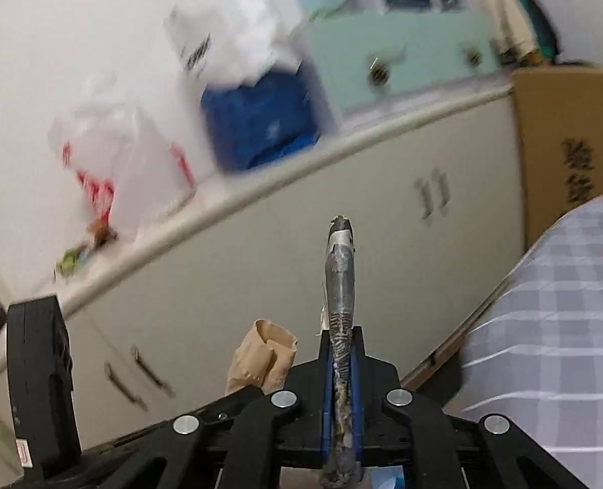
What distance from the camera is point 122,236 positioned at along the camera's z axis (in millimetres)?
585

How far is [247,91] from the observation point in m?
0.615

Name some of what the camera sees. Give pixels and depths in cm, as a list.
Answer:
- folded newspaper (339, 300): 11.6 cm
- table (568, 352): 13.3 cm
- cardboard box (578, 148): 64.5 cm

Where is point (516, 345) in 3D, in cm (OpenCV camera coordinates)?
(13.7, 6.5, 16.0)

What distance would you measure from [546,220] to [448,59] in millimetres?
665

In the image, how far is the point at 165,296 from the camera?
1.655 feet

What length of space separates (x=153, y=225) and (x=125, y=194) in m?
0.089

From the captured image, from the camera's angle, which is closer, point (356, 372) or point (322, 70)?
point (356, 372)

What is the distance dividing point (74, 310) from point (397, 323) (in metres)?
0.748

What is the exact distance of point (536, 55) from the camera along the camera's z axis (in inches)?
29.55

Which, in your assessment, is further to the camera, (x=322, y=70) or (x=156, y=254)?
(x=322, y=70)

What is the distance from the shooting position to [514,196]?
91.4cm

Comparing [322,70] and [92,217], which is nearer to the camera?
[322,70]

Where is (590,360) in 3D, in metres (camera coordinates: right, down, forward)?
(0.171, 0.069, 0.118)

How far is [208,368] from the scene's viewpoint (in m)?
0.573

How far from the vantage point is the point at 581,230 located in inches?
8.40

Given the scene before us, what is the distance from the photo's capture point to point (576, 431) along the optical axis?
0.299 ft

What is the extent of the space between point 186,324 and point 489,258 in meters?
0.933
